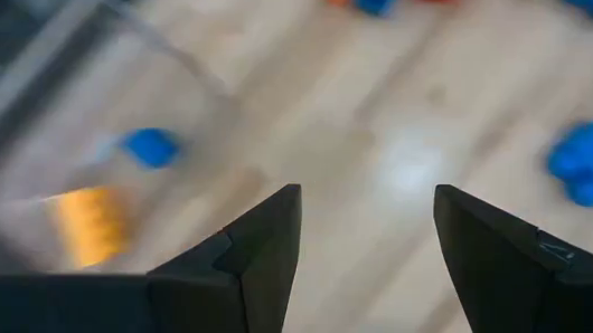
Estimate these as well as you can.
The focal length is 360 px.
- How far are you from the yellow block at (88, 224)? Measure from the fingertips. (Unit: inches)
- Approximately 11.8 inches
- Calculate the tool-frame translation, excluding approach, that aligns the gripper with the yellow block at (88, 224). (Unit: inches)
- Left by 8.7 inches, then down by 4.7 inches
